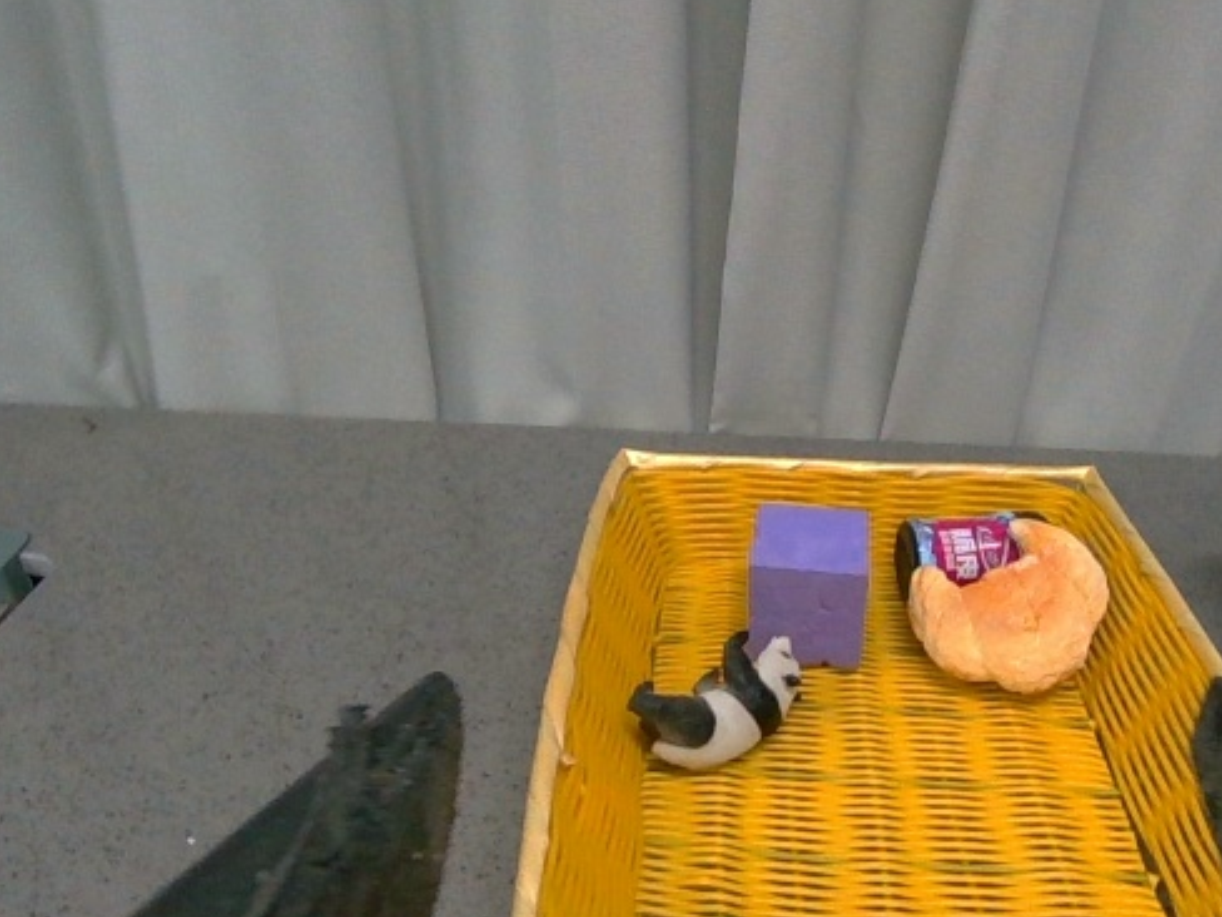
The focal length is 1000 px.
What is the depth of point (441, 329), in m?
0.695
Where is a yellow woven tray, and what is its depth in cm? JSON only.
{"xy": [940, 838], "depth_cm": 42.2}
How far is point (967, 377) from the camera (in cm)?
69.7
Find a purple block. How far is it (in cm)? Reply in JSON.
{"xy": [812, 549], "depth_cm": 48.5}
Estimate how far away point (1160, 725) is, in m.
0.443
